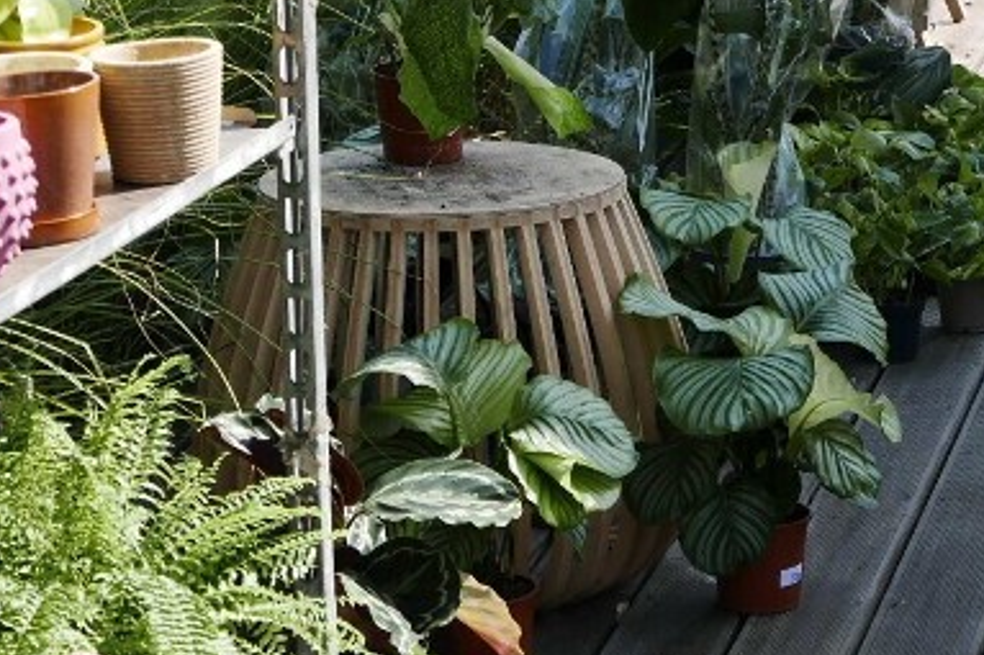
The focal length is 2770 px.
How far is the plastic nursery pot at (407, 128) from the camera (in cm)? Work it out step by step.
Endpoints: (396, 63), (397, 166)
True size ≈ 12.6 cm
Apparent size = √((397 - 396)² + (166 - 63)²) = 103 px
Distance from the camera = focal length · true size / apparent size = 2770 · 12.6 / 103 = 338.9 cm
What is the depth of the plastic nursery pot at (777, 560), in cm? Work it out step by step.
Endpoints: (719, 604), (810, 517)
True size ≈ 15.8 cm
Apparent size = √((810 - 719)² + (604 - 517)²) = 126 px
Distance from the camera = focal length · true size / apparent size = 2770 · 15.8 / 126 = 347.3 cm
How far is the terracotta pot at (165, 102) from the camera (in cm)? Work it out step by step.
Endpoints: (156, 38), (156, 186)
True size ≈ 13.8 cm
Apparent size = 186 - 38 = 148 px
Distance from the camera = focal length · true size / apparent size = 2770 · 13.8 / 148 = 258.3 cm
